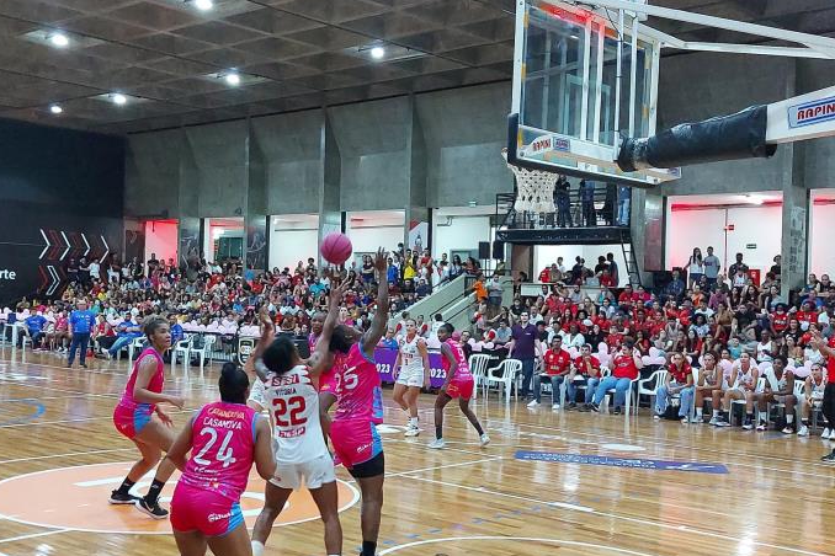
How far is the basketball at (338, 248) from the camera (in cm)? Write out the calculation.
Endpoints: (336, 231), (336, 265)
Real size ≈ 24.8 cm
Size in the image = 265 − 231 = 34 px
Focal length ≈ 930 px
Distance = focal length × real size / size in the image = 930 × 24.8 / 34 = 678.4 cm
